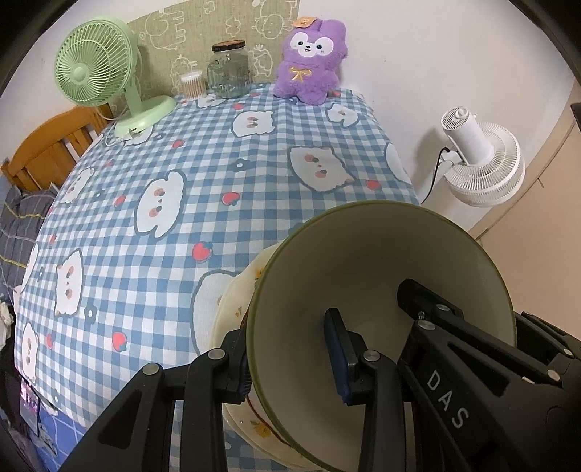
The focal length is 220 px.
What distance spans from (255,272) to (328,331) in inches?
3.46

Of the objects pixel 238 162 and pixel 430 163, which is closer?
pixel 238 162

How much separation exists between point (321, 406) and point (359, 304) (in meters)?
0.065

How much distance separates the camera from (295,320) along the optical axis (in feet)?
0.356

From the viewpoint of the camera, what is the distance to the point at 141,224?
0.788 feet

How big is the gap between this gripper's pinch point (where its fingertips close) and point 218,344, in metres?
0.066

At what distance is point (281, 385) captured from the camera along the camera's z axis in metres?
0.082

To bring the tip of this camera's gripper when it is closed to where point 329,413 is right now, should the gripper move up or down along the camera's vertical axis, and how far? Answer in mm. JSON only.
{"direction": "down", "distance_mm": 48}

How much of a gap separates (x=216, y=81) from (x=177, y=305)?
459mm

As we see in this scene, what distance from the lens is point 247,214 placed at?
9.90 inches

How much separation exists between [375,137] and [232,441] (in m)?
0.468

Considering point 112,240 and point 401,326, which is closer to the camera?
point 401,326

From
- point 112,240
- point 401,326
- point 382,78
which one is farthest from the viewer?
point 382,78

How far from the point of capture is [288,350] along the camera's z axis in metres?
0.100

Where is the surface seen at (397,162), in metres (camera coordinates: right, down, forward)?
(0.169, -0.147, 0.313)

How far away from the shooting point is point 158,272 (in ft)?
0.694

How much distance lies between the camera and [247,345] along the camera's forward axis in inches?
2.97

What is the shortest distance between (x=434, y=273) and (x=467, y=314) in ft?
0.110

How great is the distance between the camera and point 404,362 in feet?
0.208

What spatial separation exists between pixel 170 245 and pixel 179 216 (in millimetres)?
40

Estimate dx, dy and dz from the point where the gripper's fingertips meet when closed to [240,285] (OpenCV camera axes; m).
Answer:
(-0.041, -0.010, 0.040)

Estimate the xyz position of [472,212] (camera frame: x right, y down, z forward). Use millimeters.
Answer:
(970, -220, 905)

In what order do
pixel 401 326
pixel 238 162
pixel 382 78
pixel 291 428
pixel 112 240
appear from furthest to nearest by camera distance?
pixel 382 78
pixel 238 162
pixel 112 240
pixel 401 326
pixel 291 428

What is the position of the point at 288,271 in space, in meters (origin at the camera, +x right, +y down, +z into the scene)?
(-0.002, 0.008, 0.100)

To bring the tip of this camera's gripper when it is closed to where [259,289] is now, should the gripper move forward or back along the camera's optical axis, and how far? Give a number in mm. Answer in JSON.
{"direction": "back", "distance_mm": 46}

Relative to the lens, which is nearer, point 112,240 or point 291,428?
point 291,428

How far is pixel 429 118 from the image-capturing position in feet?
1.658
